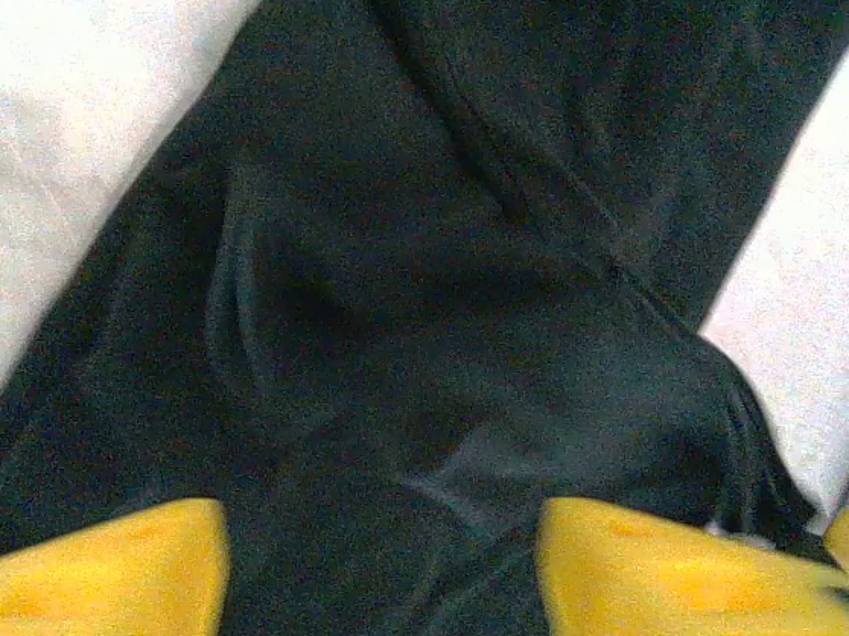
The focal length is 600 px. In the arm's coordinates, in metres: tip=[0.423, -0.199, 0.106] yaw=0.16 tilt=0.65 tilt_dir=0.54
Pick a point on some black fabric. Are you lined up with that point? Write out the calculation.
Black fabric: pixel (388, 309)
Going straight down, the gripper lands at: (207, 386)
Error right in the picture ≈ 0.056 m
Error up in the picture ≈ 0.013 m
Picture right, in the arm's axes = (cos(yaw), sin(yaw)) = (cos(0.16), sin(0.16)) = (0.987, 0.159)
Picture up, in the arm's axes = (-sin(yaw), cos(yaw)) = (-0.159, 0.987)
Move = error right * picture right + error up * picture up = 0.056 * (0.987, 0.159) + 0.013 * (-0.159, 0.987) = (0.053, 0.022) m
Target = tip + move = (0.423, -0.199) + (0.053, 0.022) = (0.476, -0.177) m
Length of the move = sqrt(0.053^2 + 0.022^2) = 0.057 m
Lined up (within 0.02 m)? 0.057 >= 0.02, so no
